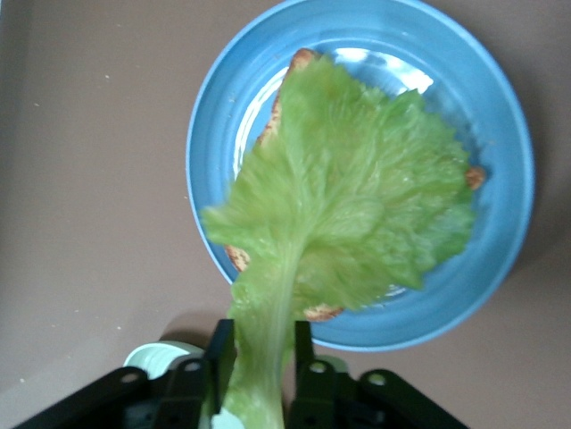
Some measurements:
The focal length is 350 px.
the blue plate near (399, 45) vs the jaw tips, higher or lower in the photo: higher
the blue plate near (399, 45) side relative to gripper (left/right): right
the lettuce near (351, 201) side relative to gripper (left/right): right
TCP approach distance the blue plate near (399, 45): 1 in
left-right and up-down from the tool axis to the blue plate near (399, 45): right: 3 in, then up: 6 in
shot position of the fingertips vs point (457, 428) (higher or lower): higher
